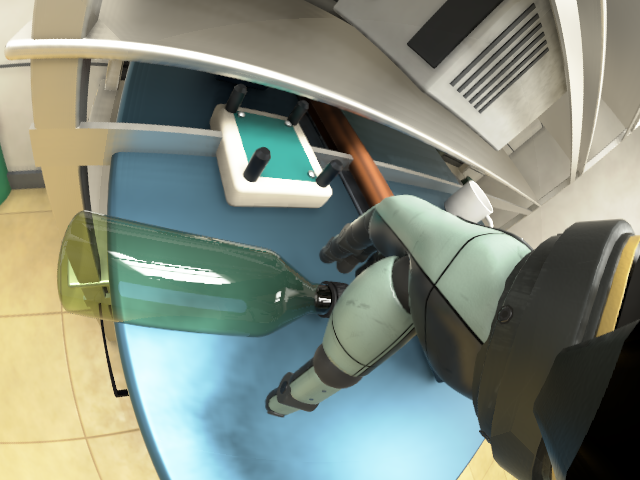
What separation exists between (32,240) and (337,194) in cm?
121.8

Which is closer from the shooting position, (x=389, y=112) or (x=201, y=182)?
(x=201, y=182)

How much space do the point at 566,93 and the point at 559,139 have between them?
109.3cm

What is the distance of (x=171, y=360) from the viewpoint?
0.171 meters

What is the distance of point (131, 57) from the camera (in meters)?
0.151

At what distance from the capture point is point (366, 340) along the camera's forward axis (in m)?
0.089

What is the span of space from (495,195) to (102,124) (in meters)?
3.299

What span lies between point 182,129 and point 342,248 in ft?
0.676

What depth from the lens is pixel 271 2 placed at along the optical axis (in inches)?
16.98

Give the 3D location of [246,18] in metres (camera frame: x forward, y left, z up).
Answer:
(0.288, 0.098, 0.297)

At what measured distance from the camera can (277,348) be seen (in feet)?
0.737

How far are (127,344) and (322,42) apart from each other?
1.628 feet

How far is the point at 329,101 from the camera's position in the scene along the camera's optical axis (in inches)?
11.07

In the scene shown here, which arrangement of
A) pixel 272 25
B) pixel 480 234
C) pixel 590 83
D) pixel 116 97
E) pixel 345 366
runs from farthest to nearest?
1. pixel 116 97
2. pixel 590 83
3. pixel 272 25
4. pixel 345 366
5. pixel 480 234

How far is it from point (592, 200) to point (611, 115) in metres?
0.927

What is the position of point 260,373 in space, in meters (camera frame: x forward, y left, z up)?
(0.204, 0.047, -0.106)

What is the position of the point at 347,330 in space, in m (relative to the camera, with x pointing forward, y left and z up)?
(0.093, -0.009, -0.031)

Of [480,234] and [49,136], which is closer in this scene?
[480,234]

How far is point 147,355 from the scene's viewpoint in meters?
0.163

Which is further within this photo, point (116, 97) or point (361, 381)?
point (116, 97)

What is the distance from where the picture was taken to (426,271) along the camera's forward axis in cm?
7.3

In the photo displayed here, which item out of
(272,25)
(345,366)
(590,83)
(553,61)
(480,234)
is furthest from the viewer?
(553,61)

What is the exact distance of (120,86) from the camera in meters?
0.667
